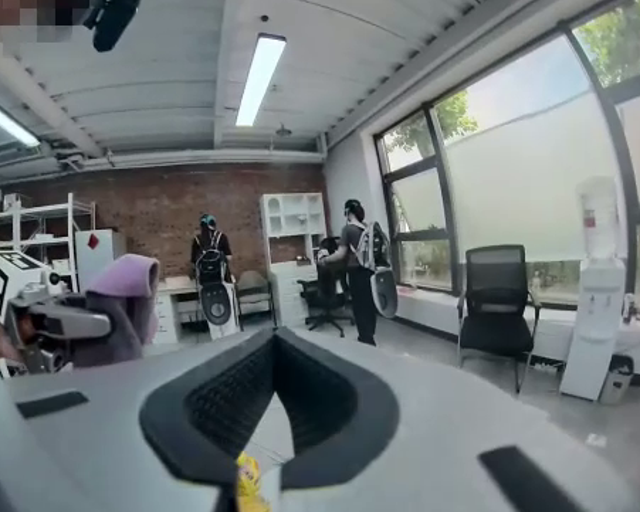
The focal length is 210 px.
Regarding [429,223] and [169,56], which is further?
[429,223]

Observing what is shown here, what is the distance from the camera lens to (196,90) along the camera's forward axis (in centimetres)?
160.5

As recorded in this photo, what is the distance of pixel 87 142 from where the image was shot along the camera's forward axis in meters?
1.583

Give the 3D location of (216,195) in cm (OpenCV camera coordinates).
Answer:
(-162.4, -95.2, 299.5)

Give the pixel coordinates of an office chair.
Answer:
(494, 291)

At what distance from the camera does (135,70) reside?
3.344 ft

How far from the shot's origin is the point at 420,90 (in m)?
1.865

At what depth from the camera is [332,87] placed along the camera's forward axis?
2092 mm

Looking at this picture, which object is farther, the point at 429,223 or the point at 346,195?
the point at 346,195

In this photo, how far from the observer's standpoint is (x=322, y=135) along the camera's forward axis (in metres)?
3.332

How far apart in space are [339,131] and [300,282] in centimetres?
240.7

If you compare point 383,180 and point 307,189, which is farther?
point 307,189

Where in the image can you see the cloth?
(125,285)

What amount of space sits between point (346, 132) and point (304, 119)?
67.7 centimetres

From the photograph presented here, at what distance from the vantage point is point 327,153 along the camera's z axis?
11.422ft

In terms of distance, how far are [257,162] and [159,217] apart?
1865mm

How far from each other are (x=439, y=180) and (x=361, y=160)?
1154 mm

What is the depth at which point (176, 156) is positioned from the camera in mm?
2320

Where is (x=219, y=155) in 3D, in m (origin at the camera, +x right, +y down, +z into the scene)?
(-1.436, -1.462, 2.631)
